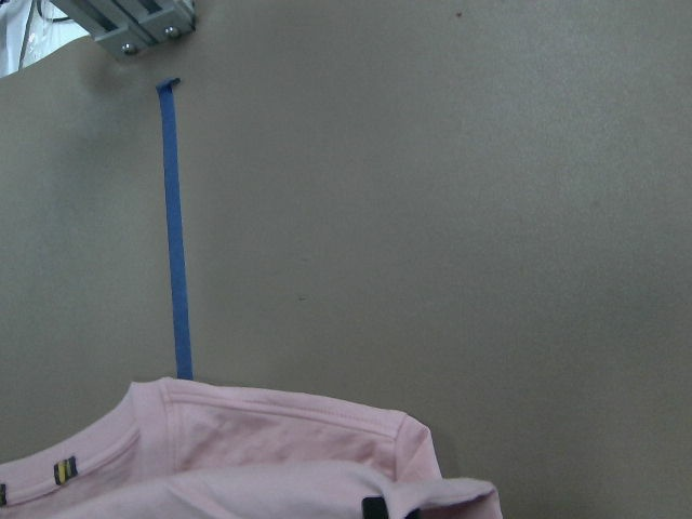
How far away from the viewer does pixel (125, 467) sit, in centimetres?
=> about 27.5cm
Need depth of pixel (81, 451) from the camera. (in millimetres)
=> about 285mm
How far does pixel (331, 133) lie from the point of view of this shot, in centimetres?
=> about 28.1cm
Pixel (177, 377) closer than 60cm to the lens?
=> yes
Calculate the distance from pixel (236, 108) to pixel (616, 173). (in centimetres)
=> about 21.2cm
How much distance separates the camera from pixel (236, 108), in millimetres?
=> about 304mm
